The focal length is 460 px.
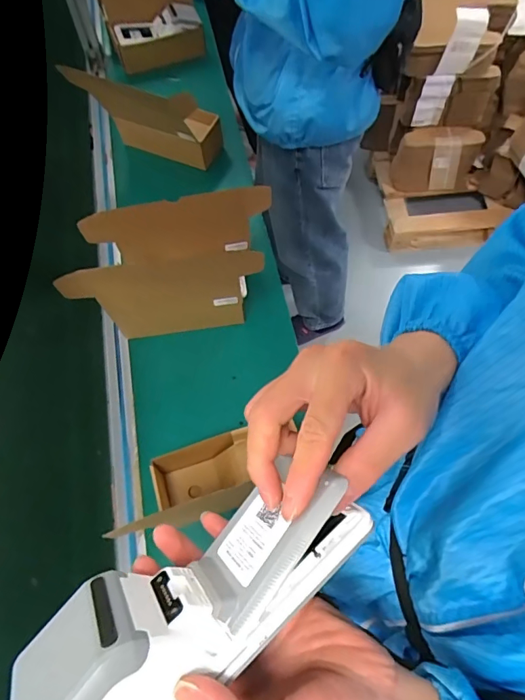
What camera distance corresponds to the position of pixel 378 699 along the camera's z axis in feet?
0.833

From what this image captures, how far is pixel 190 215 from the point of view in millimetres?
713

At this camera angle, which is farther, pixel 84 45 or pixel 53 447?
pixel 84 45

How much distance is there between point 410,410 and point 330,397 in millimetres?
51

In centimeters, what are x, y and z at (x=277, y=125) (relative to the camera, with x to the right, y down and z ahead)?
(2.7, -41.7, 84.9)

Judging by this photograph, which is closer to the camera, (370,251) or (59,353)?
(59,353)

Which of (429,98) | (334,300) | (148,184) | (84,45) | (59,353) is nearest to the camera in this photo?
(59,353)

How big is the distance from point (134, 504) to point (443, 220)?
1.638 m

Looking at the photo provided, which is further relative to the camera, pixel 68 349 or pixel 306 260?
pixel 306 260

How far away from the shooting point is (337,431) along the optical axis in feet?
0.857

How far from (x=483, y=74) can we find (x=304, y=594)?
198.5 centimetres

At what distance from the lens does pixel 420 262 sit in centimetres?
189.0

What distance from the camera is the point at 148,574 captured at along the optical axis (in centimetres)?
28.3

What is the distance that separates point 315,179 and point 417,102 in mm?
1053

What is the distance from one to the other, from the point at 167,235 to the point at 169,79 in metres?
0.745

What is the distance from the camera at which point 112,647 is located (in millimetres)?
212

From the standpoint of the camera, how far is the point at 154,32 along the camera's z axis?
1.196m

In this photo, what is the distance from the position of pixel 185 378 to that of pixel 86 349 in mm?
231

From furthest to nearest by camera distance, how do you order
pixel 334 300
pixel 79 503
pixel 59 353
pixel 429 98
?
pixel 429 98 > pixel 334 300 > pixel 59 353 > pixel 79 503

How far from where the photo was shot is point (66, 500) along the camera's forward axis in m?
0.736

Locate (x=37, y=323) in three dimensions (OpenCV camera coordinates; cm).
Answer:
(-42.7, -5.1, 87.0)

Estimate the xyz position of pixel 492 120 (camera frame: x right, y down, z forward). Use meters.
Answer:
(0.959, -0.959, 1.910)

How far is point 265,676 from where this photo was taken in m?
0.274
